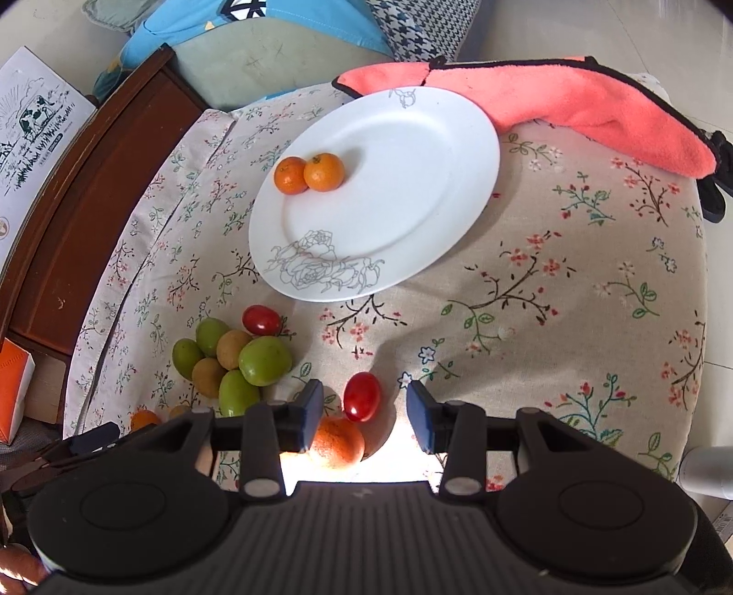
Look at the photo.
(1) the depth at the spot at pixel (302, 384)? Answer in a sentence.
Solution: The depth is 204 mm.
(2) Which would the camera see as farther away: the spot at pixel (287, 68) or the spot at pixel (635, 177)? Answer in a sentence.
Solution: That's the spot at pixel (287, 68).
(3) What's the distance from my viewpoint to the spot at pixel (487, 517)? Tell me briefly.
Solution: Roughly 48 mm.
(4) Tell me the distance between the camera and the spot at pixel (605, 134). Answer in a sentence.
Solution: I'd estimate 168 mm.
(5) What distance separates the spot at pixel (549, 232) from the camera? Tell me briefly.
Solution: Roughly 175 mm.
